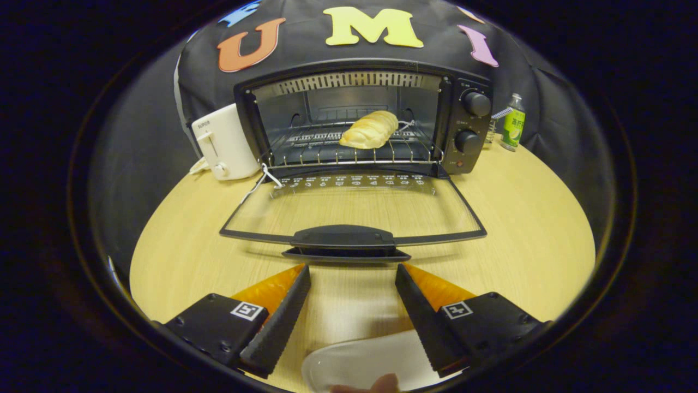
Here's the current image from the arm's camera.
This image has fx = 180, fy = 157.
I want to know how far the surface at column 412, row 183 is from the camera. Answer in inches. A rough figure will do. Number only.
9
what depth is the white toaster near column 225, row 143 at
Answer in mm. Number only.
220
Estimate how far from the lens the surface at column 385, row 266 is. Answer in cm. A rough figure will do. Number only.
16
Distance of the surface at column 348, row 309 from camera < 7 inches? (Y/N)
Y.
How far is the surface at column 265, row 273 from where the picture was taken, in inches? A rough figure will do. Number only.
6
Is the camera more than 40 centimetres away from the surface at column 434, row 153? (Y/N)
N.
